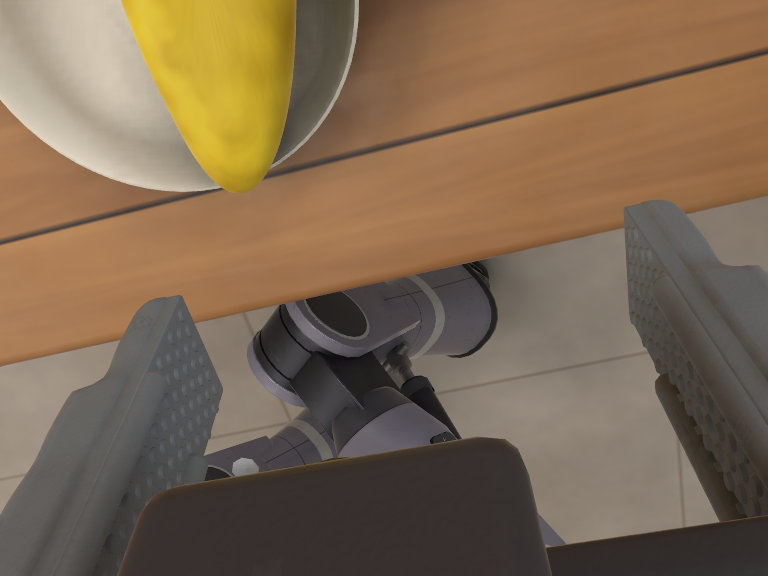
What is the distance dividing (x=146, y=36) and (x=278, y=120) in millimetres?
52

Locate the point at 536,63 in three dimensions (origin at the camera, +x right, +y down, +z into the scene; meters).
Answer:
(0.067, -0.098, 0.313)

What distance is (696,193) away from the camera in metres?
0.34

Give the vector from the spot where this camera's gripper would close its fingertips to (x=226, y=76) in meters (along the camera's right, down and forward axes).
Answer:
(-0.057, -0.073, 0.076)

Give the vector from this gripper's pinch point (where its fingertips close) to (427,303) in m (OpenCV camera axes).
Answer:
(0.050, 0.016, 0.752)

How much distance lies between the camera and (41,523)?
103mm

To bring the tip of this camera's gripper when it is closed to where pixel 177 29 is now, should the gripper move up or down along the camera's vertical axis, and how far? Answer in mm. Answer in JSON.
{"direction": "up", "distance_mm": 84}

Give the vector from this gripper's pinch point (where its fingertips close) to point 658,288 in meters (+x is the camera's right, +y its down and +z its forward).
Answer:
(0.041, -0.004, -0.037)

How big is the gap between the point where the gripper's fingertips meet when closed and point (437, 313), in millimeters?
766

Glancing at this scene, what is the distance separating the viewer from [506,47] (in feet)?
1.01

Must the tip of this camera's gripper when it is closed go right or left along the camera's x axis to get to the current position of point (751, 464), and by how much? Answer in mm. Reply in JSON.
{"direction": "right", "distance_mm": 45}

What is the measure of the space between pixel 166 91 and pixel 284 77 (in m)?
0.04

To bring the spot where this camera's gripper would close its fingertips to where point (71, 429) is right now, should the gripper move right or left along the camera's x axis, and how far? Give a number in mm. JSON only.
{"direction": "left", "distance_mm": 58}

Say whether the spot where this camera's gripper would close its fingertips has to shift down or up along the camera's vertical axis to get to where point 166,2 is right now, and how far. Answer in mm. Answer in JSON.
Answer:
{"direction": "up", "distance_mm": 90}

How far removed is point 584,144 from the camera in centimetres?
33.2

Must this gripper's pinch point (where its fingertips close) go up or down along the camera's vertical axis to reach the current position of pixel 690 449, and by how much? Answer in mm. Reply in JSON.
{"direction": "down", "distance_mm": 23}

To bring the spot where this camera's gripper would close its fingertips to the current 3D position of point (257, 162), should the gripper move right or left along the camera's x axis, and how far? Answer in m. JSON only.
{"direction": "left", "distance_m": 0.052}

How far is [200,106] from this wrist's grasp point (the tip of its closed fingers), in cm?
12.5

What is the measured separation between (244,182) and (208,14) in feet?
0.22

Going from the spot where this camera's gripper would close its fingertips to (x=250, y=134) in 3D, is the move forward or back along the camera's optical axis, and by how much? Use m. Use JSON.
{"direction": "forward", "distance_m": 0.093}
